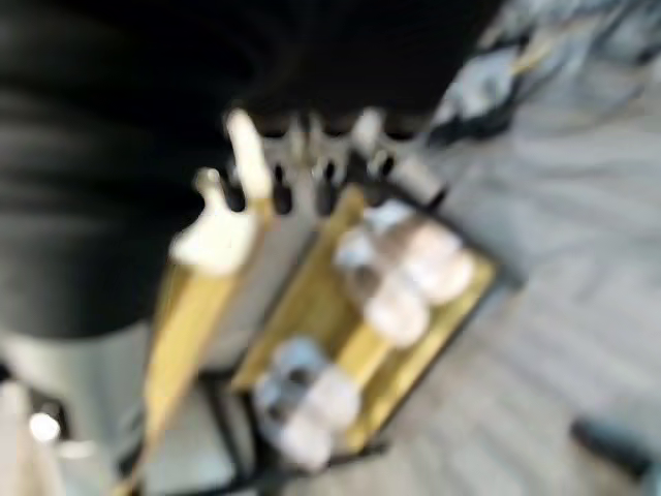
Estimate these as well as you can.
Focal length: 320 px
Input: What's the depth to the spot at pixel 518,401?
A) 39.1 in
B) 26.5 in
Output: B
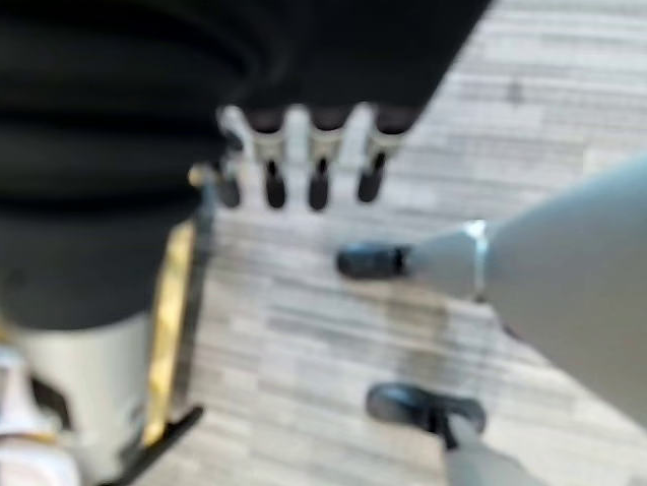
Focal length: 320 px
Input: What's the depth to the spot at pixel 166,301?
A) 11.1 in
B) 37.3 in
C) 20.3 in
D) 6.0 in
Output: C
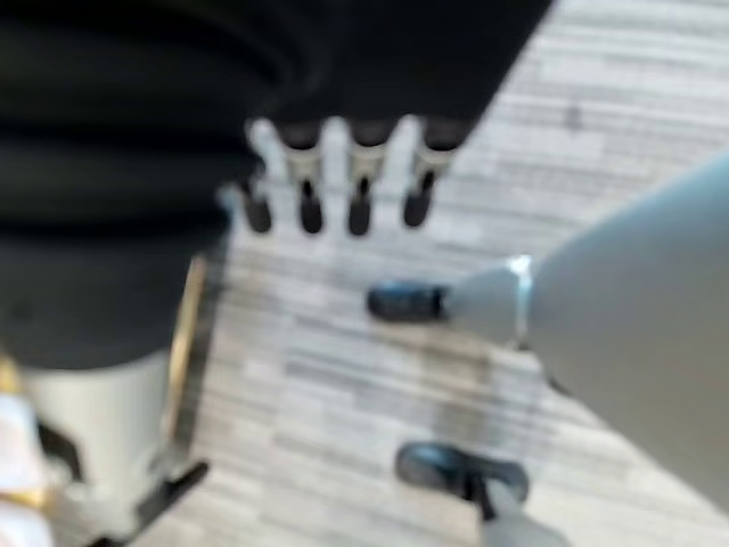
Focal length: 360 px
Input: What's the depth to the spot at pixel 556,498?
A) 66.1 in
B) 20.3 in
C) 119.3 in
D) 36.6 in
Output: B
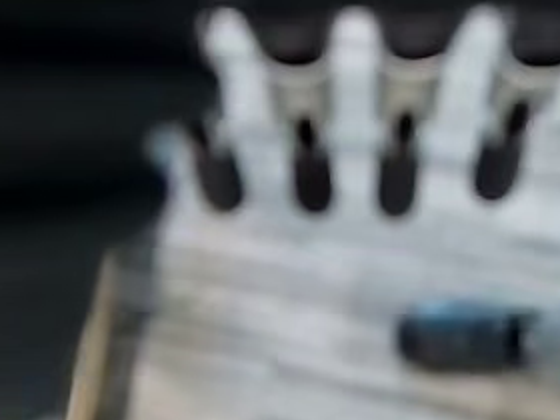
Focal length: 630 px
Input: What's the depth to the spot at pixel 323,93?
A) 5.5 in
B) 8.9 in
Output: A
